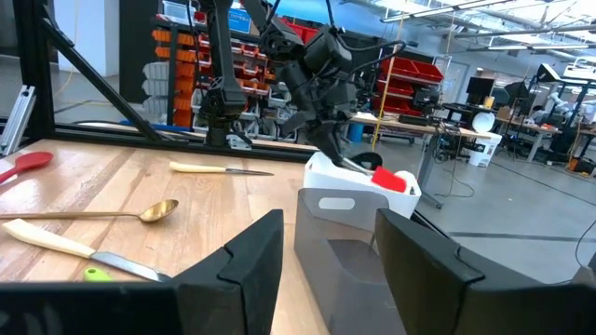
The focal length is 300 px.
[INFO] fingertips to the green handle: 0.296 m
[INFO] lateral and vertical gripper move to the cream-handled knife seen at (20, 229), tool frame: left: 0.326 m; down: 0.126 m
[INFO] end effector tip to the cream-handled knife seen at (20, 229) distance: 0.401 m
